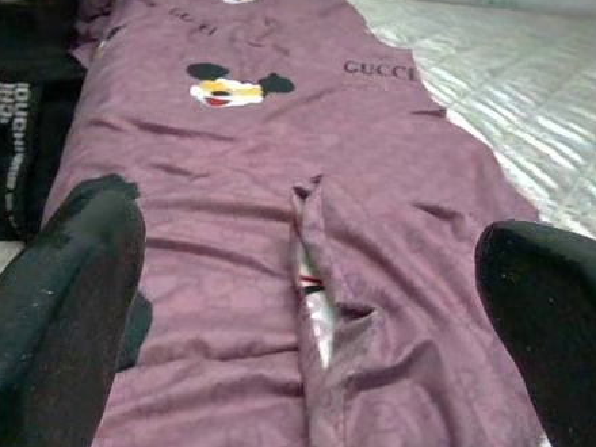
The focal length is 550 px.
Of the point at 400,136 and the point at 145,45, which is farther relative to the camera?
the point at 145,45

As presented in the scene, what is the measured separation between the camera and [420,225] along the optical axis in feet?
1.16

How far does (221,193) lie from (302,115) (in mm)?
214

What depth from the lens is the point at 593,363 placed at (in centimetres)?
7.2

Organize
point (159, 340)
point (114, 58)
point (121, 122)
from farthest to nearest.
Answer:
point (114, 58)
point (121, 122)
point (159, 340)

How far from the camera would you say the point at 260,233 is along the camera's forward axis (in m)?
0.41

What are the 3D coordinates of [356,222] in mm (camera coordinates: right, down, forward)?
(35, -1, 334)

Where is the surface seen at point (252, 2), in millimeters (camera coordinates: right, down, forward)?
(-87, -422, 1022)

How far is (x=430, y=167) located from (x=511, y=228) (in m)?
0.47

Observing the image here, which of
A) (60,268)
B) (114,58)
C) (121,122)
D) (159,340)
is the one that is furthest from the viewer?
(114,58)

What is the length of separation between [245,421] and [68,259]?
210mm

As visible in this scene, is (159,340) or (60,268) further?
(159,340)

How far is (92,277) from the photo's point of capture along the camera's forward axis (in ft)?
0.24

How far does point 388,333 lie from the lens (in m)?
0.27

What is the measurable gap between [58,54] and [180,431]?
90.5 centimetres

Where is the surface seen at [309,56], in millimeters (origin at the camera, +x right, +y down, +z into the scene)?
(16, -248, 800)

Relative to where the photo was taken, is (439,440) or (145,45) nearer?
(439,440)

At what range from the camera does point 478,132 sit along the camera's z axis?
69.6cm

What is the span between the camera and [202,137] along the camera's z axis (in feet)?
1.78

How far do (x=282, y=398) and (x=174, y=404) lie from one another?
0.05 meters

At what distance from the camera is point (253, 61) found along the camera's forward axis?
756 mm

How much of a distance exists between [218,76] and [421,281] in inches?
19.19

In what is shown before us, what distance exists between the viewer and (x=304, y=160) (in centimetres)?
53.1
